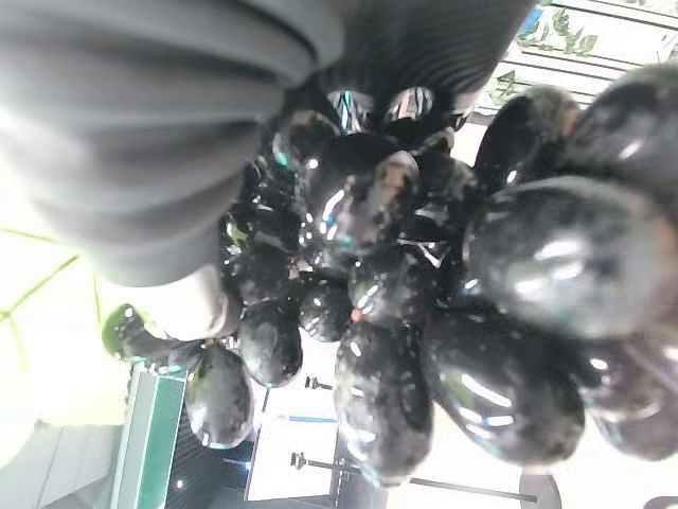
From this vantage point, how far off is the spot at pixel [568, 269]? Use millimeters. 58 millimeters
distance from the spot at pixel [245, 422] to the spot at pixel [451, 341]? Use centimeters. 7.4 centimeters
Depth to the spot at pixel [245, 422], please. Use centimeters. 10.8 centimeters
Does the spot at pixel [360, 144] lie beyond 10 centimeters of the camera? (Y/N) N
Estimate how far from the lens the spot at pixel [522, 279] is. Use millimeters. 62 millimeters
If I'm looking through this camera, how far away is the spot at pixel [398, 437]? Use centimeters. 7.3 centimeters
